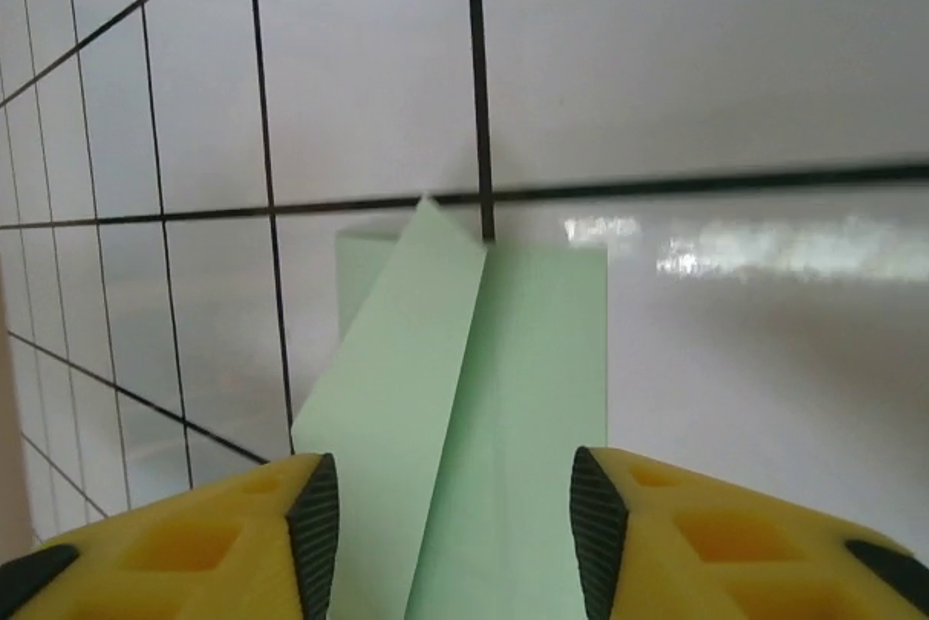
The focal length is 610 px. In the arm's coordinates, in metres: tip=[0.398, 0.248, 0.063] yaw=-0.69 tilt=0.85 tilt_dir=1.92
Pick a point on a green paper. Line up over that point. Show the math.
Green paper: pixel (413, 343)
Spot straight below the gripper: (618, 406)
Error right in the picture ~ -0.062 m
Error up in the picture ~ 0.006 m
Picture right, in the arm's axes = (cos(yaw), sin(yaw)) = (cos(-0.69), sin(-0.69)) = (0.771, -0.637)
Picture up, in the arm's axes = (-sin(yaw), cos(yaw)) = (0.637, 0.771)
Move = error right * picture right + error up * picture up = -0.062 * (0.771, -0.637) + 0.006 * (0.637, 0.771) = (-0.044, 0.044) m
Target = tip + move = (0.398, 0.248) + (-0.044, 0.044) = (0.354, 0.292) m
Length of the move = sqrt((-0.044)**2 + 0.044**2) = 0.062 m
Lined up already (within 0.02 m)? 0.062 >= 0.02, so no
